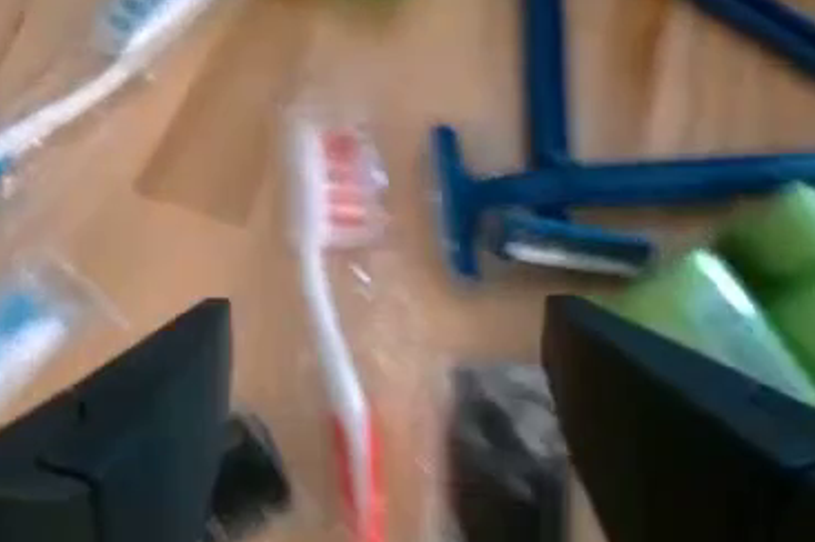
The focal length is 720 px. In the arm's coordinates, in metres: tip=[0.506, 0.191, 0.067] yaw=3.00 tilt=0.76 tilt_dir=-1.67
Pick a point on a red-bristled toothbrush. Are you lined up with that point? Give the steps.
Red-bristled toothbrush: at (329, 316)
Where the gripper would land if it went straight down: (388, 382)
Gap right in the picture ≈ -0.013 m
Gap up in the picture ≈ 0.014 m
Picture right, in the arm's axes = (cos(yaw), sin(yaw)) = (cos(3.00), sin(3.00)) = (-0.990, 0.141)
Picture up, in the arm's axes = (-sin(yaw), cos(yaw)) = (-0.141, -0.990)
Move = gap right × picture right + gap up × picture up = -0.013 × (-0.990, 0.141) + 0.014 × (-0.141, -0.990) = (0.011, -0.016) m
New position = tip + move = (0.506, 0.191) + (0.011, -0.016) = (0.517, 0.175) m
Distance to move = √(0.011² + (-0.016)²) = 0.019 m
Lined up (within 0.02 m)? 0.019 < 0.02, so yes
